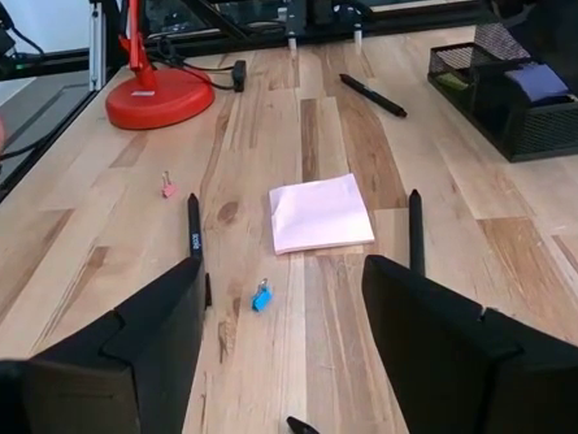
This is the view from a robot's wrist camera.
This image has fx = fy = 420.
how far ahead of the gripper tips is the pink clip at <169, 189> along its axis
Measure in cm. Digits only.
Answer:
29.8
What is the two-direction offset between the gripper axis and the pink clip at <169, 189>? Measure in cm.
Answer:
9.5 to the left, 8.0 down
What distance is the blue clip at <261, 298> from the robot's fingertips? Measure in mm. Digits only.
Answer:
186
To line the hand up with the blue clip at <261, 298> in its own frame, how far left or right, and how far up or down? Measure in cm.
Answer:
0.6 to the left, 10.9 down
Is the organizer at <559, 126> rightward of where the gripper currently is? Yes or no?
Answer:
Yes.
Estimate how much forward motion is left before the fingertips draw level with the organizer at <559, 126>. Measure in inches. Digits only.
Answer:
10.5
